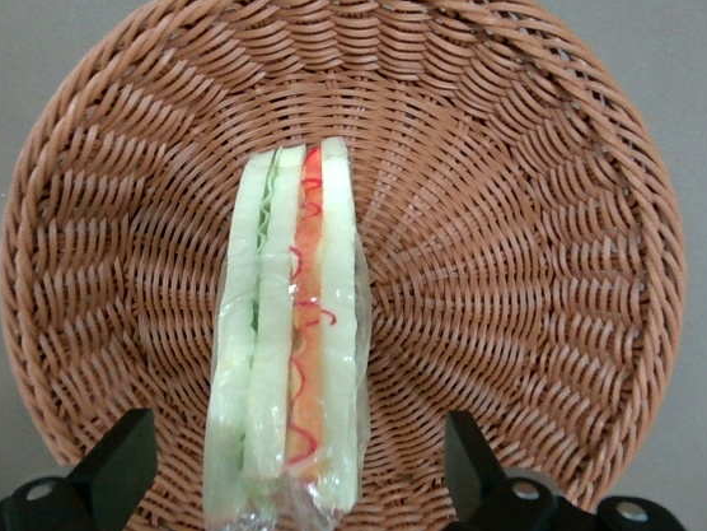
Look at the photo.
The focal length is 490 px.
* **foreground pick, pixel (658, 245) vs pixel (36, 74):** pixel (658, 245)
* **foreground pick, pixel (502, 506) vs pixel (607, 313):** pixel (502, 506)
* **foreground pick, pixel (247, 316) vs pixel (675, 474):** pixel (247, 316)
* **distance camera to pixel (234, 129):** 235 mm
